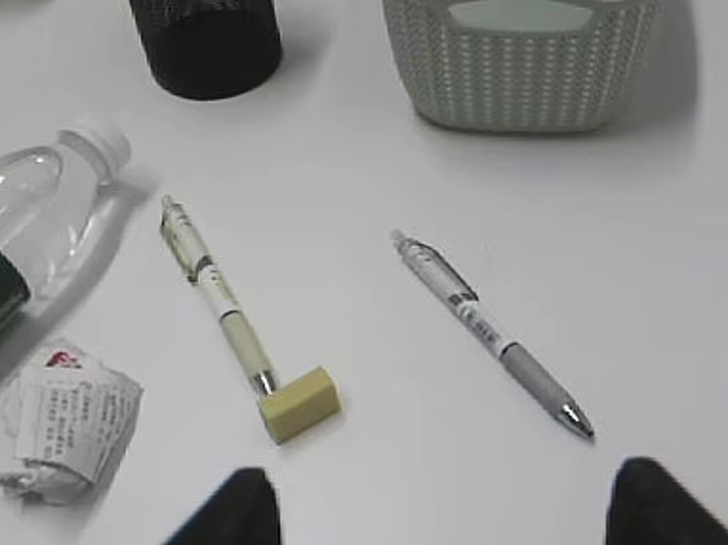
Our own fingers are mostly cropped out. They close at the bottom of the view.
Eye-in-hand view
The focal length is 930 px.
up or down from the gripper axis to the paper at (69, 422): down
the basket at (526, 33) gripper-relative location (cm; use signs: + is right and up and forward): [4, 2, 36]
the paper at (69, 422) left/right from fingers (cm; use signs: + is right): -14
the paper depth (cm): 37
